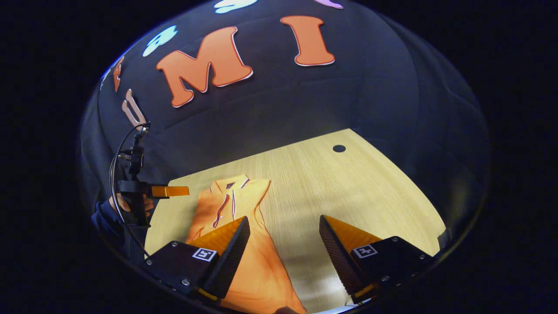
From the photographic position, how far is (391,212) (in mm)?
246

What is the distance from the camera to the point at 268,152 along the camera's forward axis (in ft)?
2.123

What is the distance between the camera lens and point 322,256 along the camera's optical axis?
22.3 cm

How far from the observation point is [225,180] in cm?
54.5

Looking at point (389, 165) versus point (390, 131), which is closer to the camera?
point (389, 165)

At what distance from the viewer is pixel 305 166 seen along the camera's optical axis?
1.640ft

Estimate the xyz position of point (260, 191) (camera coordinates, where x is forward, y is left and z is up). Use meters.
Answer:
(0.449, 0.063, -0.116)

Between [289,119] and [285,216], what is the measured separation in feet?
1.348

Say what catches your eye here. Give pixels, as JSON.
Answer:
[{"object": "dark sleeve", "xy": [105, 220]}]

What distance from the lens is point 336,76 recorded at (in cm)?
41.3

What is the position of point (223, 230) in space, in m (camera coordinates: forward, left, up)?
(0.109, 0.053, -0.075)

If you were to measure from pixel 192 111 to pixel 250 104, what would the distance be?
0.236 m

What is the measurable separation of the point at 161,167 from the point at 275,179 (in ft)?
2.254

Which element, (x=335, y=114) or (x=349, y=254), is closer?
(x=349, y=254)

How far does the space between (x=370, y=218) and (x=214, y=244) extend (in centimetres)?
33.3

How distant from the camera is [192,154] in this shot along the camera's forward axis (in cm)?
59.7

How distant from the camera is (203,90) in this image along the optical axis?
0.391m
